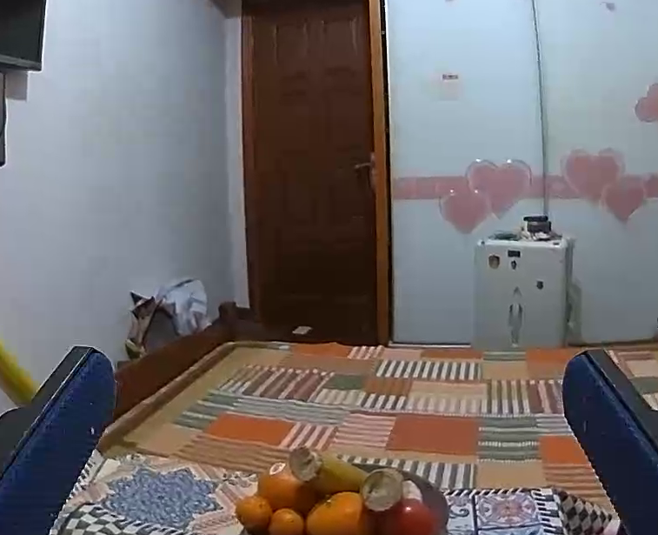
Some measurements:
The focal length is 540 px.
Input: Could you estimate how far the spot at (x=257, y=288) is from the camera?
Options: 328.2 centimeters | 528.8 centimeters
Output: 328.2 centimeters
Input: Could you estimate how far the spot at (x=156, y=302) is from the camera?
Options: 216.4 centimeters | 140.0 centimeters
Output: 216.4 centimeters
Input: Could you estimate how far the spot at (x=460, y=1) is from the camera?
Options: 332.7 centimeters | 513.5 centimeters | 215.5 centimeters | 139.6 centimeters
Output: 215.5 centimeters
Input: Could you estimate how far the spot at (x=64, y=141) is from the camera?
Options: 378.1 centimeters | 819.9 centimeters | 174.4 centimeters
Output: 174.4 centimeters
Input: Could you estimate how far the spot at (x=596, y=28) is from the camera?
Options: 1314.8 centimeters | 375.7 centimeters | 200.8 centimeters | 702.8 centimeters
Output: 200.8 centimeters
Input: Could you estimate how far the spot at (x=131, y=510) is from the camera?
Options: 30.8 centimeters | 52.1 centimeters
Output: 52.1 centimeters
